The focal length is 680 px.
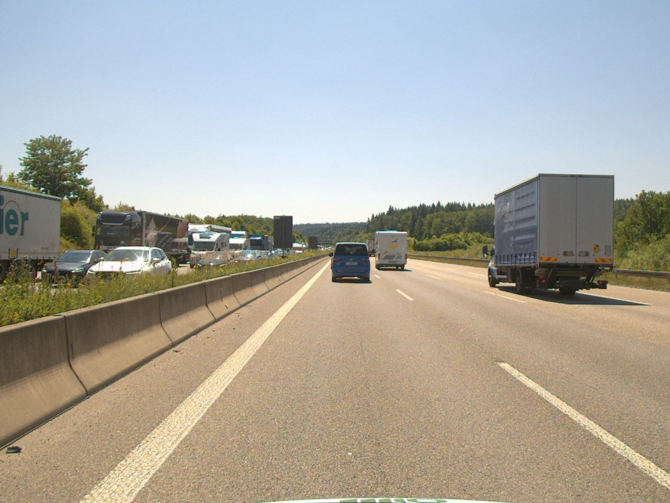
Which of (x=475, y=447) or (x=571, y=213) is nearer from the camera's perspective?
(x=475, y=447)

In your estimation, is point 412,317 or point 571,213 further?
point 571,213

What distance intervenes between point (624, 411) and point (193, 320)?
7829 mm

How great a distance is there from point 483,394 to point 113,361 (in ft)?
13.9

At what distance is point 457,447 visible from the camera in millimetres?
5322

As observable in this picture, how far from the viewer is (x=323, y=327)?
13.5 meters

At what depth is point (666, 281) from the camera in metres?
30.8

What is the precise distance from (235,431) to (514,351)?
19.8 ft

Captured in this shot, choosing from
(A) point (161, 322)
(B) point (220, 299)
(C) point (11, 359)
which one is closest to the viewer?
(C) point (11, 359)

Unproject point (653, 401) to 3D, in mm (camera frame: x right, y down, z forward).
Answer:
(3362, 1510, 7033)

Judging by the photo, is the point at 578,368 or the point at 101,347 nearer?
the point at 101,347

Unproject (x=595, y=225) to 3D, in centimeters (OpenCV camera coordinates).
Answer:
(828, -78, 2122)

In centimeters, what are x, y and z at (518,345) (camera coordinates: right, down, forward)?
(304, 148, 1115)

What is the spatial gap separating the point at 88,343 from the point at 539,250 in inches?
695

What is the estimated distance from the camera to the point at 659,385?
7811mm

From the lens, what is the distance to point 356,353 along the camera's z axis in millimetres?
10107

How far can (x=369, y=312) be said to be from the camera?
16805 mm

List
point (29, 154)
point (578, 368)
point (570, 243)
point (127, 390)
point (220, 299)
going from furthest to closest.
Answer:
point (29, 154)
point (570, 243)
point (220, 299)
point (578, 368)
point (127, 390)

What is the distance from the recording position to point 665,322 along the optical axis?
15.6 metres

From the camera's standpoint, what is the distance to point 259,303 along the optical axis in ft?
62.4

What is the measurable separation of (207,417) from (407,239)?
46969 millimetres

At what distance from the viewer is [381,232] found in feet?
173

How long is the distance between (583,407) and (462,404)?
1205 millimetres
